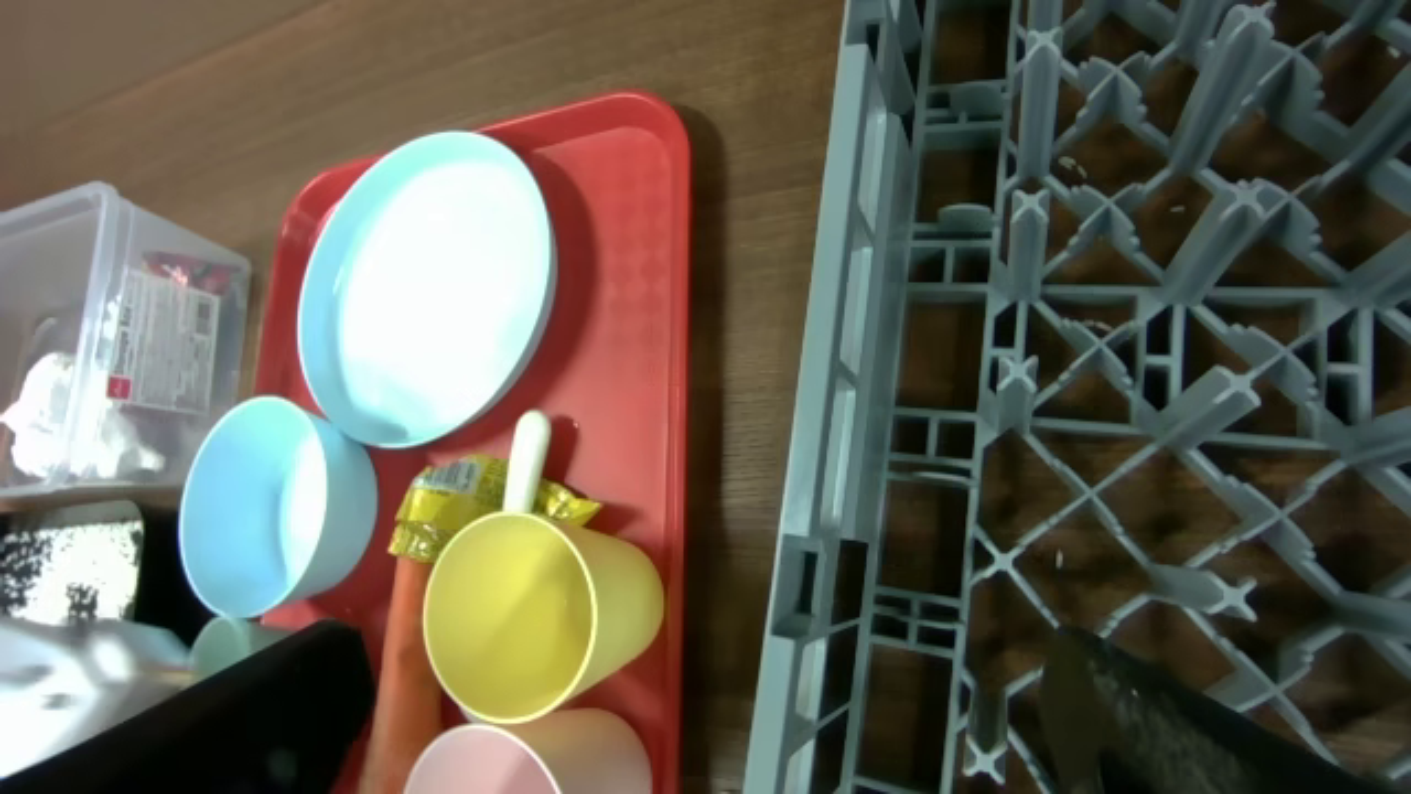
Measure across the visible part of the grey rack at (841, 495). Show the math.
Real size ≈ 18.8 cm
Opposite edges: (796, 397), (1372, 397)
Size in the image = 1372 - 796 = 576 px
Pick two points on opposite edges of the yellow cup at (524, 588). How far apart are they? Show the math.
Real size ≈ 7.6 cm
Opposite edges: (483, 518), (585, 689)
Size in the image = √((585 - 483)² + (689 - 518)²) = 199 px
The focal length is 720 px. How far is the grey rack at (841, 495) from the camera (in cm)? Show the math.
Depth = focal length × real size / size in the image = 720 × 18.8 / 576 = 23.5 cm
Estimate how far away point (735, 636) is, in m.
0.31
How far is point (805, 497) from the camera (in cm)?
21.0
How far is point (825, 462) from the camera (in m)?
0.22
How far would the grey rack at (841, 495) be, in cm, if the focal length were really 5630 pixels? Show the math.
Depth = focal length × real size / size in the image = 5630 × 18.8 / 576 = 183.8 cm
